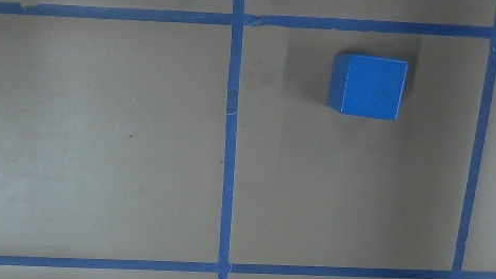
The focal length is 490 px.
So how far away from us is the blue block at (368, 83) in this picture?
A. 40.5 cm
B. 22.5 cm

A

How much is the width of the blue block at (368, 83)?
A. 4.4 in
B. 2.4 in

B

